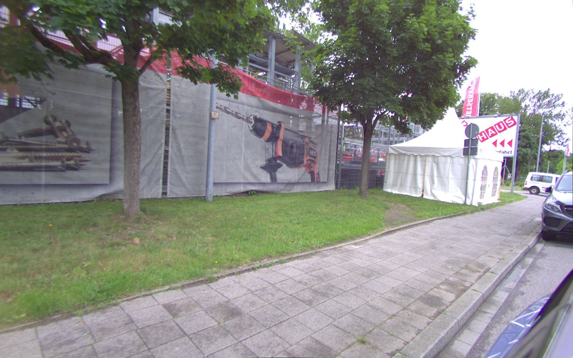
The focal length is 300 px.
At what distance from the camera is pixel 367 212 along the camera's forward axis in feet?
26.9

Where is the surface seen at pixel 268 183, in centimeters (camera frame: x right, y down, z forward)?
(-53, 29, 1085)

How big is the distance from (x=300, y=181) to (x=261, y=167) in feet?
7.20

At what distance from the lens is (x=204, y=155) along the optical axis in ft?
29.8

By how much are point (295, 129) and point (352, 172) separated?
4.64 meters

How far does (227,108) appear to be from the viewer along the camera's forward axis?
952 cm

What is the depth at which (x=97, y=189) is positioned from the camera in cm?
714

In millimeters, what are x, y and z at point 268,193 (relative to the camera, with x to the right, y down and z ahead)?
(-506, 624, 10649)

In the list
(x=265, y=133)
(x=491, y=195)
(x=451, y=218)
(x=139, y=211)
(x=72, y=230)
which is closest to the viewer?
(x=72, y=230)

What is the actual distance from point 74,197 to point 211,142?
349 cm

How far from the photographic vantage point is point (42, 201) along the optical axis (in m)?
6.45

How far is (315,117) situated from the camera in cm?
1240

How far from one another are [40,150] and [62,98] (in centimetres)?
117

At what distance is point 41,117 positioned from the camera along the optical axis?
6.34 m

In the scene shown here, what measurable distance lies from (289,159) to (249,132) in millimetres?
2197

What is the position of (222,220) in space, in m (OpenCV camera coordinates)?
(-1.26, 0.90, 6.22)

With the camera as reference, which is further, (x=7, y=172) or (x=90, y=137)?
(x=90, y=137)

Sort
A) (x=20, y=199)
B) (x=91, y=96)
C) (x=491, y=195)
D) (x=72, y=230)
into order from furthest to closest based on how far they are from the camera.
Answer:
1. (x=491, y=195)
2. (x=91, y=96)
3. (x=20, y=199)
4. (x=72, y=230)

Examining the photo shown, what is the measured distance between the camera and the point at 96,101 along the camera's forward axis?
23.1ft

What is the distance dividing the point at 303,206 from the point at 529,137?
63.3 metres

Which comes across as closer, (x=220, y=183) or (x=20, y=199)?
(x=20, y=199)

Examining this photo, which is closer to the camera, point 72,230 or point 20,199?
point 72,230

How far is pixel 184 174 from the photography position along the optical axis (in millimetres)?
8663
